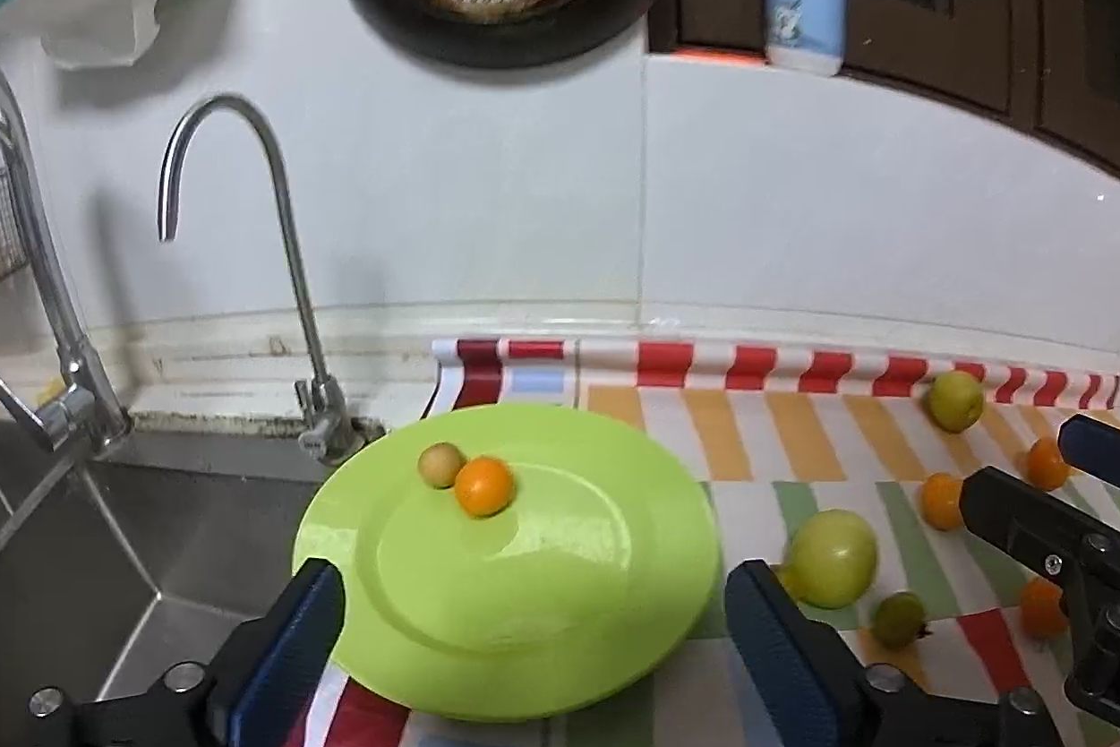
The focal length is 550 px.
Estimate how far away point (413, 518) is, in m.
0.304
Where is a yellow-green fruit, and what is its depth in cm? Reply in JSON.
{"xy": [955, 397], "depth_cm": 33.7}
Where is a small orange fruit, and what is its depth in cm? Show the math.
Location: (483, 486)
Edges: (471, 459), (497, 512)
Size in pixels = sqrt((497 - 471)^2 + (512 - 459)^2) = 59 px
Physical size: about 3.2 cm
Depth = focal length * physical size / size in pixels = 550 * 3.2 / 59 = 29.8 cm
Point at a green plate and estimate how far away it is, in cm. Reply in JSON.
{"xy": [528, 612], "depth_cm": 25.1}
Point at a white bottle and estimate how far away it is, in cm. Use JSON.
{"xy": [811, 54], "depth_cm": 29.1}
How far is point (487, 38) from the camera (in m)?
0.285
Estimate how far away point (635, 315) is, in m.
0.415
